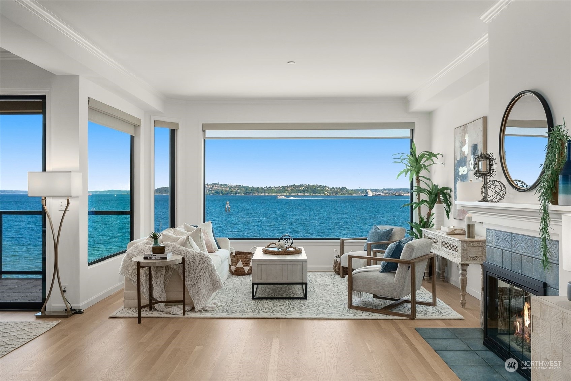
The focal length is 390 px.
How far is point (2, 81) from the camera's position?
14.5ft

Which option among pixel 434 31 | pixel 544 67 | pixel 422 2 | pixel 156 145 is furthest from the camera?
pixel 156 145

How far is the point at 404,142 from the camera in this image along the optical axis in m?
26.6

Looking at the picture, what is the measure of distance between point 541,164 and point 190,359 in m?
2.93

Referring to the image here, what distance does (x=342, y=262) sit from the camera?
6.00 m

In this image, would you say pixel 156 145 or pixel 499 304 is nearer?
pixel 499 304

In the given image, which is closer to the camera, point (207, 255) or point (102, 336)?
point (102, 336)

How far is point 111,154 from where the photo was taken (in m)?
5.43

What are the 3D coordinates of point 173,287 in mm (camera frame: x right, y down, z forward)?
(-1266, 1093, 4371)

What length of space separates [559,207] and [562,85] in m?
0.81

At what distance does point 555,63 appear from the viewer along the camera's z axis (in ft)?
8.14

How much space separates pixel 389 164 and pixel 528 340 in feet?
74.2

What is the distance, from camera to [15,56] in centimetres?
436

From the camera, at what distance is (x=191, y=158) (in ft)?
22.1

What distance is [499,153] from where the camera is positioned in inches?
124

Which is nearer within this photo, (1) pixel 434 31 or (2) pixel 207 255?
(1) pixel 434 31

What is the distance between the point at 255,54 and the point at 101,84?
2.02m

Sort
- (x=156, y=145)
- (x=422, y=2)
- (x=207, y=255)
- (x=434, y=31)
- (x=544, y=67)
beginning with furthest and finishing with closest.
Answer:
1. (x=156, y=145)
2. (x=207, y=255)
3. (x=434, y=31)
4. (x=422, y=2)
5. (x=544, y=67)

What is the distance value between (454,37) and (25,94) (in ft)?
15.3

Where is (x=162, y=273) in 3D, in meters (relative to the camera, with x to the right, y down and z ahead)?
(-1.36, 0.92, 4.29)

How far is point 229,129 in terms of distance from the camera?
678cm

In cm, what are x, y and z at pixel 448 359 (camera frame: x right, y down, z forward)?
(129, 134, 305)

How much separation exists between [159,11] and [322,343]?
320cm
